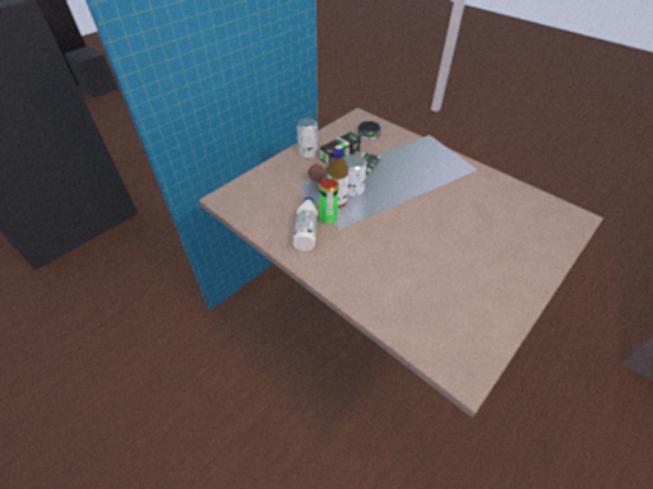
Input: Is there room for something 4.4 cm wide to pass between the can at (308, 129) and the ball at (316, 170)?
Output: yes
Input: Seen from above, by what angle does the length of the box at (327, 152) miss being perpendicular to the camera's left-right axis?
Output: 48°
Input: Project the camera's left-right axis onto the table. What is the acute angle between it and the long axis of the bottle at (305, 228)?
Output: 88°
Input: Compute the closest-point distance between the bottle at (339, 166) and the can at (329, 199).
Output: 2.4 cm
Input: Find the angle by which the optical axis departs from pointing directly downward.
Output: 42°
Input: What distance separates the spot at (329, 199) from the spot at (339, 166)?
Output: 10.0 cm
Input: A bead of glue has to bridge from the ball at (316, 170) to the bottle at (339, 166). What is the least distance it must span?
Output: 7.0 cm
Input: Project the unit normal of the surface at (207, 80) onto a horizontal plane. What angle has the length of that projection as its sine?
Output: 90°
